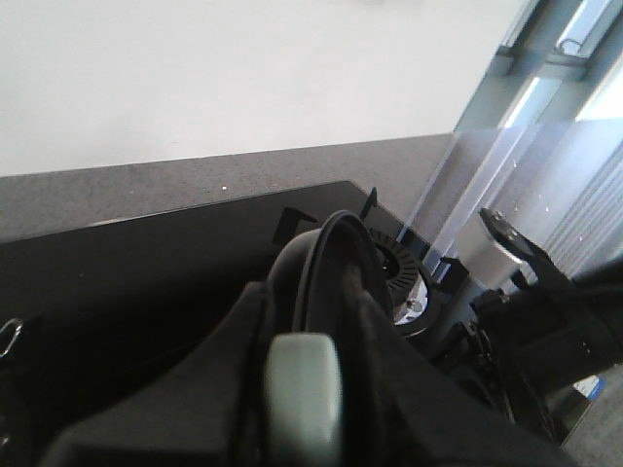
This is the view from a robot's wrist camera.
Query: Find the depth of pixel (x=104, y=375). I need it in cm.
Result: 34.7 centimetres
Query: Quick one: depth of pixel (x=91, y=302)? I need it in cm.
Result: 39.6 centimetres
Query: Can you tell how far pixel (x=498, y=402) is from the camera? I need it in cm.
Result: 28.9 centimetres
